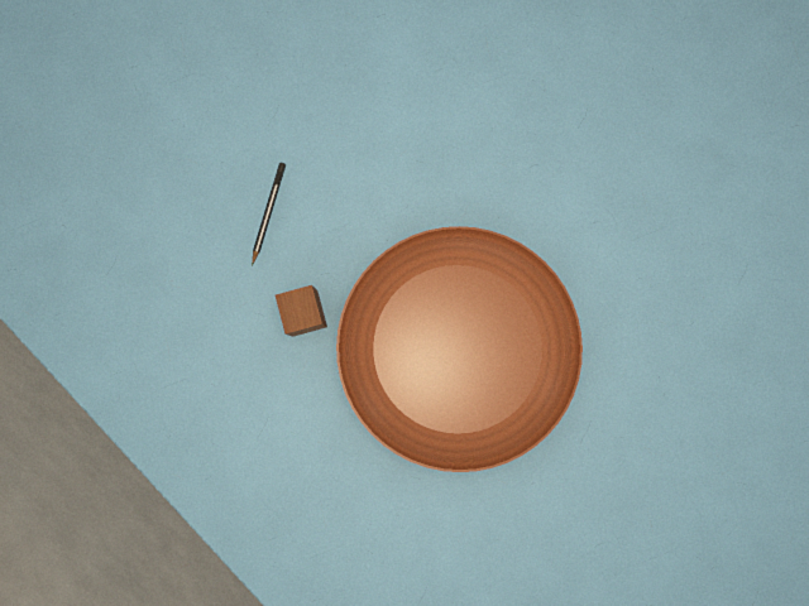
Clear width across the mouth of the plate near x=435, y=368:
23cm
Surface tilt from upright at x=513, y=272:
68 deg
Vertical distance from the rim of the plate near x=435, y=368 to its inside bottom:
3cm
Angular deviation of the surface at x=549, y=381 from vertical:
68 deg
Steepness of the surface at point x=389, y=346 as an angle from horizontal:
0 deg
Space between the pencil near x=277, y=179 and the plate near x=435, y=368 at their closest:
10cm
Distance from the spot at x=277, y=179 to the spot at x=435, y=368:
25cm
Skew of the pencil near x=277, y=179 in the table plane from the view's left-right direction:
74 deg
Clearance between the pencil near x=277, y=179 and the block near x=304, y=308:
5cm
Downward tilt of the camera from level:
84 deg
